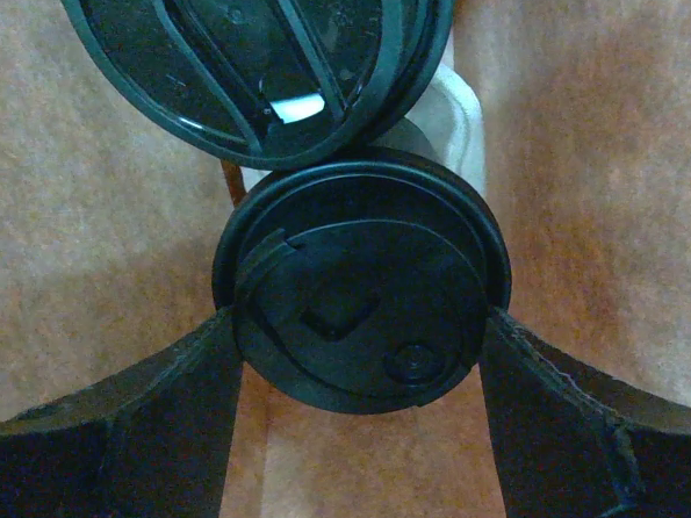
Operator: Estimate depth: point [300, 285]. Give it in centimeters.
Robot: 13.3
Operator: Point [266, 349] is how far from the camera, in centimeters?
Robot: 14.1
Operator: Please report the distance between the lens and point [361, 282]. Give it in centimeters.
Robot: 13.1
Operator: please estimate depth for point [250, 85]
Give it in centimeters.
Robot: 13.5
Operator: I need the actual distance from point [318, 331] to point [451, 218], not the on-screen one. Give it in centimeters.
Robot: 4.7
